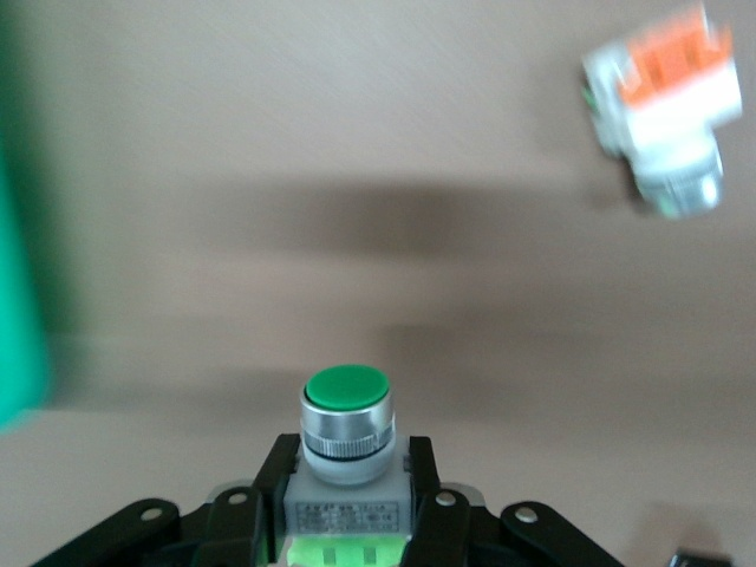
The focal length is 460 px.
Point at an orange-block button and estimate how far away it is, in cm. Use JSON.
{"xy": [666, 112], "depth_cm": 15.3}
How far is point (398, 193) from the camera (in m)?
0.19
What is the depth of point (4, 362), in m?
0.18
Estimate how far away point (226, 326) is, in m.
0.21
